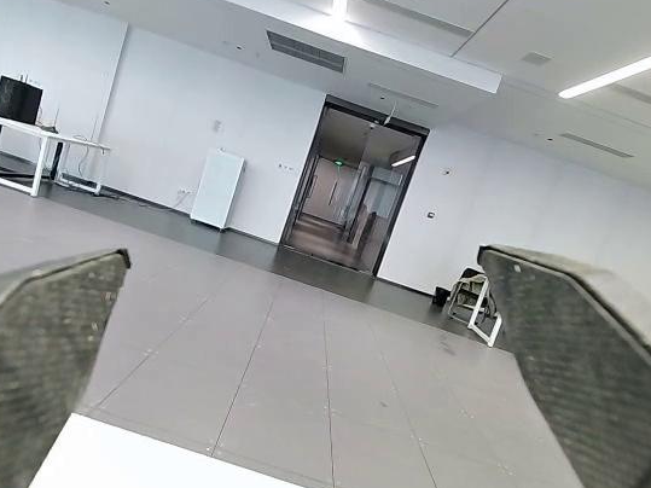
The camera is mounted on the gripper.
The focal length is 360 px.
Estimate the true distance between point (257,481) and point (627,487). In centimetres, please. approximately 43.7 centimetres
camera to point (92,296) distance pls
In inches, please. approximately 3.2 inches
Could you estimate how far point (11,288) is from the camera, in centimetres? approximately 5.9 centimetres
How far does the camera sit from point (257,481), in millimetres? approximately 405 millimetres
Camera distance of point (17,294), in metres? approximately 0.059 metres
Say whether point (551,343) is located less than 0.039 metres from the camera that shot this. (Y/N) N
